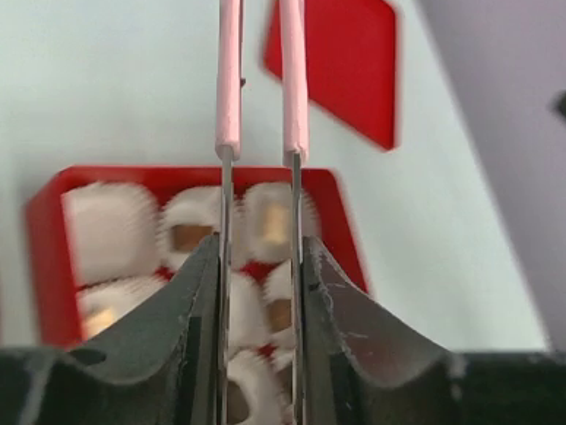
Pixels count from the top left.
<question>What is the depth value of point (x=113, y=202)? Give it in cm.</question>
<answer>39.9 centimetres.</answer>
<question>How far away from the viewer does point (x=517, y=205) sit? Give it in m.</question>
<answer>0.852 metres.</answer>
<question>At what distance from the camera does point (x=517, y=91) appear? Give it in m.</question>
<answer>Approximately 0.832 metres.</answer>
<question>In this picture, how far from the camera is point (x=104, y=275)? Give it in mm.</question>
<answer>Approximately 381 millimetres.</answer>
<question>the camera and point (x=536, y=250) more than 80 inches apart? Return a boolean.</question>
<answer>False</answer>
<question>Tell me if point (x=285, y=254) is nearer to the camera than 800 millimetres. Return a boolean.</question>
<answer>True</answer>
